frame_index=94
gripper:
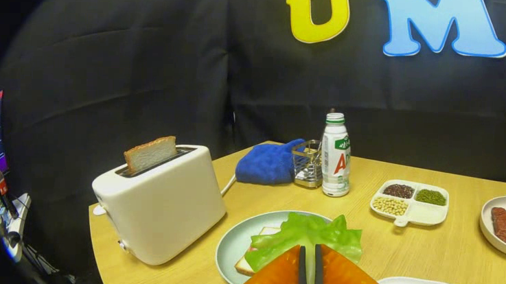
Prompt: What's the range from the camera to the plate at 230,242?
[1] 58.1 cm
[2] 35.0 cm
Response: [2] 35.0 cm

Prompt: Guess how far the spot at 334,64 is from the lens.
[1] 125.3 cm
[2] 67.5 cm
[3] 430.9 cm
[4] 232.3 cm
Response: [2] 67.5 cm

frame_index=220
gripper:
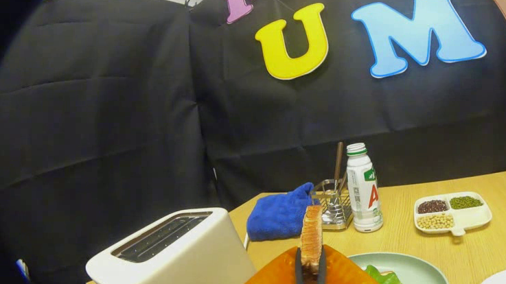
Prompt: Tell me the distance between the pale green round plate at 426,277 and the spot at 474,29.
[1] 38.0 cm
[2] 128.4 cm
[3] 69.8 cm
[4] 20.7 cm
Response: [3] 69.8 cm

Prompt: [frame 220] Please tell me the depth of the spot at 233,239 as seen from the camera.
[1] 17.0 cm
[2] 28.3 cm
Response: [2] 28.3 cm

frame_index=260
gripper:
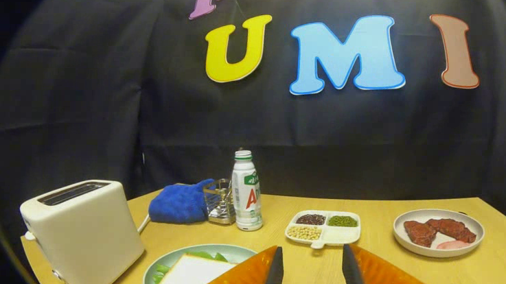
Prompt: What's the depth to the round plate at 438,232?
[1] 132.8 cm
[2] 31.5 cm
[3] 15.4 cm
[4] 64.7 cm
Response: [2] 31.5 cm

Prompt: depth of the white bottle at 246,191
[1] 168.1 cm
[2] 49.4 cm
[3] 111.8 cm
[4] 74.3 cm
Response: [2] 49.4 cm

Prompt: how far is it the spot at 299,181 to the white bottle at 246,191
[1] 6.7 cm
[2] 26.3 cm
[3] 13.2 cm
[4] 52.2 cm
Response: [2] 26.3 cm

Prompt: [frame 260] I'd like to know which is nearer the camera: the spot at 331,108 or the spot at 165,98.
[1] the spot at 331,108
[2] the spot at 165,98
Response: [1] the spot at 331,108

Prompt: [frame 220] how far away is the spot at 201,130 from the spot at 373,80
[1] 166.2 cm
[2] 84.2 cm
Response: [2] 84.2 cm

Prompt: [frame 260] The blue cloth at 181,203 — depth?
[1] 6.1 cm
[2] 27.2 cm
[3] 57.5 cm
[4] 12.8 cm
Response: [3] 57.5 cm

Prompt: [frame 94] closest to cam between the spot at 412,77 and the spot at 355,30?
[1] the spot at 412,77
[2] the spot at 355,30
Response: [1] the spot at 412,77

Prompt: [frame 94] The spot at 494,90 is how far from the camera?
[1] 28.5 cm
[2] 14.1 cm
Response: [1] 28.5 cm

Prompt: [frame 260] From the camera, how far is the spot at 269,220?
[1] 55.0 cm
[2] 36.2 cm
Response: [1] 55.0 cm

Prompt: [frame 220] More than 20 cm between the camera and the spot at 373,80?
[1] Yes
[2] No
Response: [1] Yes

